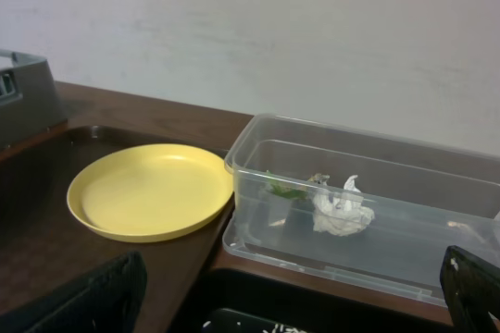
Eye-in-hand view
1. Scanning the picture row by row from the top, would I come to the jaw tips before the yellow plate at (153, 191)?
no
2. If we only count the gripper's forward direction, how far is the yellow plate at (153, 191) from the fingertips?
around 9.9 inches
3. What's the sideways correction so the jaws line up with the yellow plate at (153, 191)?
6.6 inches to the left
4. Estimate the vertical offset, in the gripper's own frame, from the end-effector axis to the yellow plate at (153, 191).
4.4 inches down
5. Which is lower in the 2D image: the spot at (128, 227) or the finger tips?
the finger tips
